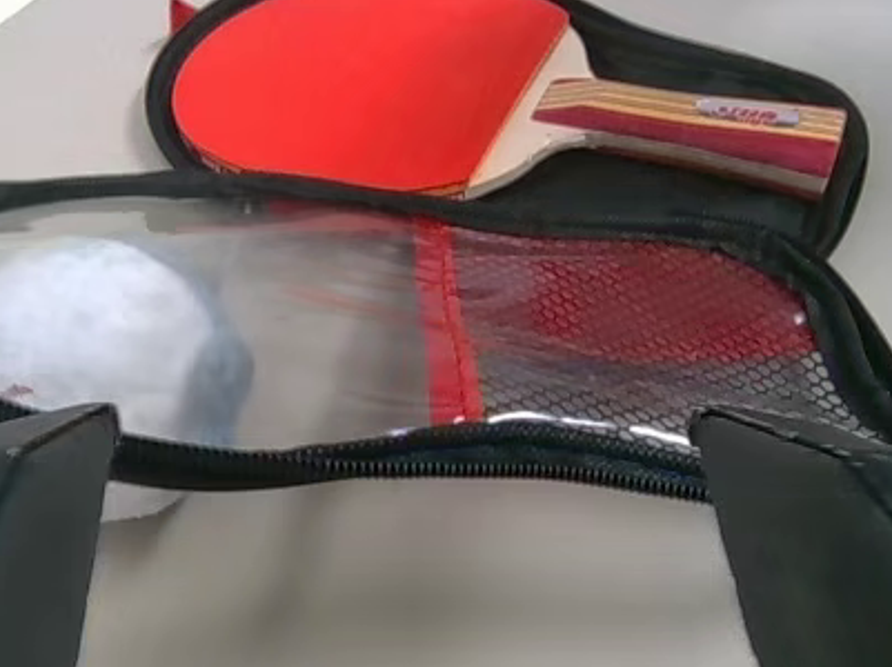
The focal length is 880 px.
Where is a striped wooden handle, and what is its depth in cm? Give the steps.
Position in the image: (764, 143)
Edges: (546, 89), (836, 157)
Span in the image = √((836 − 546)² + (157 − 89)²) = 298 px
Physical span ≈ 9.5 cm
Depth = focal length × physical span ÷ span in the image = 880 × 9.5 ÷ 298 = 28.1 cm
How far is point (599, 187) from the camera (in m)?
0.281
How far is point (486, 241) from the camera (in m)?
0.255
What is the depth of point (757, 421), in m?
0.093
